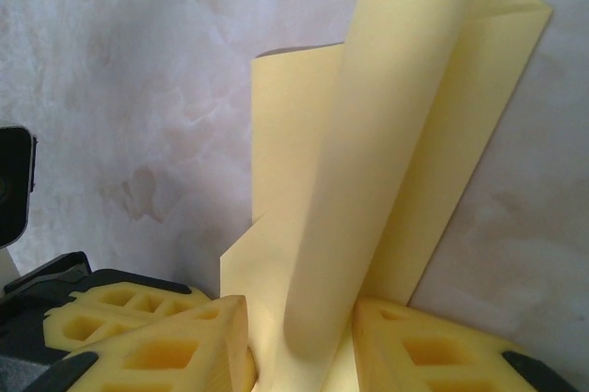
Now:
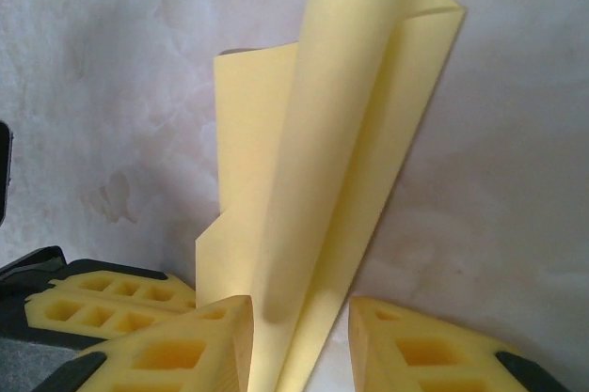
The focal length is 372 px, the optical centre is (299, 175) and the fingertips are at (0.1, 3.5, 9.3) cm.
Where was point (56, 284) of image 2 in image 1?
[77, 297]
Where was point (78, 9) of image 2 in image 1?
out of view
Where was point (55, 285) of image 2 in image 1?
[76, 298]
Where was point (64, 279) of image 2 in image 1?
[85, 291]
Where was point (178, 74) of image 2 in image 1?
[222, 66]
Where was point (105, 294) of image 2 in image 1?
[126, 310]
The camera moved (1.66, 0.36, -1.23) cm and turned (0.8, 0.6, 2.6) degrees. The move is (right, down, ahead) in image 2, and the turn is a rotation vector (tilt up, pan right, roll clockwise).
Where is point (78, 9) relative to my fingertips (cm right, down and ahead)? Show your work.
Same point in image 1: out of view, so can't triangulate
Estimated depth ≈ 20.3 cm
Right of the camera ≈ -12.2 cm
Down from the camera ≈ -9.2 cm
From the fingertips = (right, down, depth) - fingertips = (-12.2, -9.2, 20.3) - (0.1, 3.5, 9.3) = (-12.3, -12.7, 11.0) cm
Would the fingertips close on that exact spot? no
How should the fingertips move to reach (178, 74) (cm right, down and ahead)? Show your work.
Same point in image 1: (222, 66)
Lens distortion: small
With the camera's turn undone = (222, 66) rotated by (-0.8, -0.6, -2.6) degrees = (213, 75)
Shift in x = 213 - 178 = 35 px
Pixels from centre = 213 - 299 = -86 px
Depth = (focal length · move right - pixels from centre · move ahead) / shift = (372 · 1.66 - (-86) · (-1.23)) / 35 = (617.52 - 105.78) / 35 = 511.74 / 35 = 14.6 cm
Right of the camera = (x - centre x) · depth / focal length = (178 - 299) · 14.6 / 372 = -4.7 cm
Down from the camera = (y - centre y) · depth / focal length = (74 - 175) · 14.6 / 372 = -4.0 cm
From the fingertips = (right, down, depth) - fingertips = (-4.7, -4.0, 14.6) - (0.1, 3.5, 9.3) = (-4.8, -7.5, 5.3) cm
Would the fingertips close on that exact spot? no
